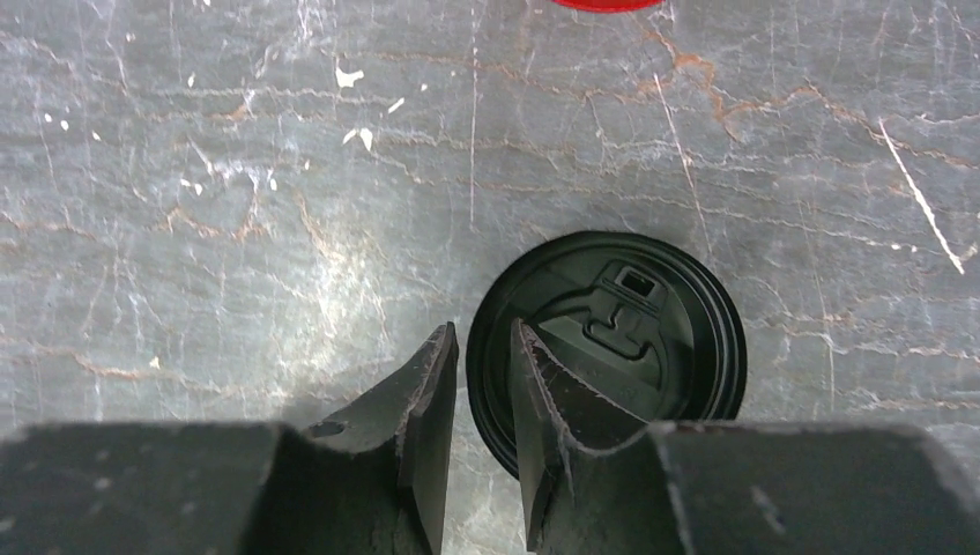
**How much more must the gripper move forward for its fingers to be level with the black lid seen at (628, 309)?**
1.9 centimetres

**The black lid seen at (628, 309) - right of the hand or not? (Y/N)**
Y

